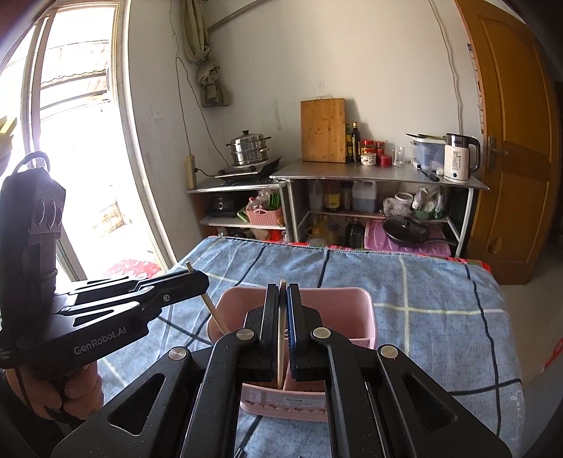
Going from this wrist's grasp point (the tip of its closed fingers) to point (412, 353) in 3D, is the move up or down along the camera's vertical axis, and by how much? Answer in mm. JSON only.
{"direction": "down", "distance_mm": 127}

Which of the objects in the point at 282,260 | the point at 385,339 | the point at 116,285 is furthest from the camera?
the point at 282,260

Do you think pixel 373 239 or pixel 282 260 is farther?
pixel 373 239

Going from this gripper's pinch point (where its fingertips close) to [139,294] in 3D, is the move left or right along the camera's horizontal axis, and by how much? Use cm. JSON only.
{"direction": "left", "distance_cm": 8.2}

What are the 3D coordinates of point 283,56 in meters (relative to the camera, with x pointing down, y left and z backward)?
(-1.256, -0.024, -1.122)

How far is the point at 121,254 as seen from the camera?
7.114ft

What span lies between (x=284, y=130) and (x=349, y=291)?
146.4 cm

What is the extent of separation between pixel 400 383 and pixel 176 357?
0.252 feet

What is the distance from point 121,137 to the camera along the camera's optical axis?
0.94 metres

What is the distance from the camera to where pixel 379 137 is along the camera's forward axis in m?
1.19

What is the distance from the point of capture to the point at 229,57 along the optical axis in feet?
3.99

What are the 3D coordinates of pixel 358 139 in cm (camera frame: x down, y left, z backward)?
(-61.7, -49.9, -121.9)

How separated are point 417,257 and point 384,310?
0.17 metres

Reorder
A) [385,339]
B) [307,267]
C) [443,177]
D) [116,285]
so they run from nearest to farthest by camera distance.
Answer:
[116,285] < [385,339] < [307,267] < [443,177]

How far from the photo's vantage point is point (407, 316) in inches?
11.42

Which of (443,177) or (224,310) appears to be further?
(443,177)

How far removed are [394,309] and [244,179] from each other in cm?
110.4

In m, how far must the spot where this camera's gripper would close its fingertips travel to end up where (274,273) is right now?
0.31

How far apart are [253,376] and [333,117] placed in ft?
4.70

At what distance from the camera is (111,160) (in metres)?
2.11

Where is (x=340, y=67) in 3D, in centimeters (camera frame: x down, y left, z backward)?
(-109.5, -39.1, -104.3)

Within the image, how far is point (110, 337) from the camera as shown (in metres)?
0.07

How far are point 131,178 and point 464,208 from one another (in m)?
1.99

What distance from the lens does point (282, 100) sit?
130.9 centimetres

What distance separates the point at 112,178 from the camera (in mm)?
2246

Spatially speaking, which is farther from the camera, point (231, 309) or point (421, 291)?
point (421, 291)

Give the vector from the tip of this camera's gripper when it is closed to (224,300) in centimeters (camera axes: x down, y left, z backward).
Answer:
(2.8, 5.8, -7.9)
